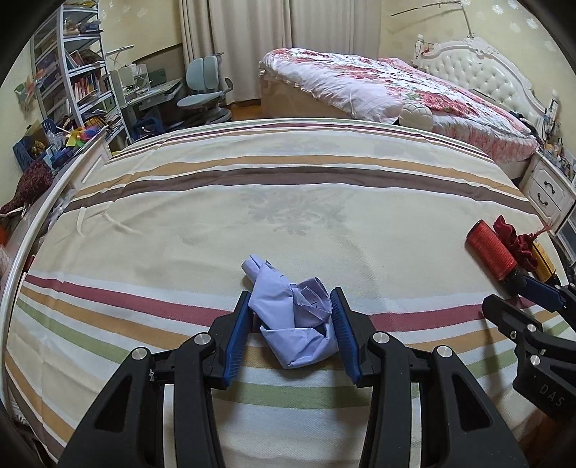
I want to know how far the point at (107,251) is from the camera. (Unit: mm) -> Looks like 153 mm.
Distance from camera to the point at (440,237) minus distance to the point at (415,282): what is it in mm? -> 23 mm behind.
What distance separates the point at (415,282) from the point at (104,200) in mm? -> approx 344 mm
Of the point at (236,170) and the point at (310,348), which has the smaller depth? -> Should be the point at (310,348).
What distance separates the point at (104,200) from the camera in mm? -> About 207 mm from the camera.
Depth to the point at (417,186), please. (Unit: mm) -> Approximately 193 mm.
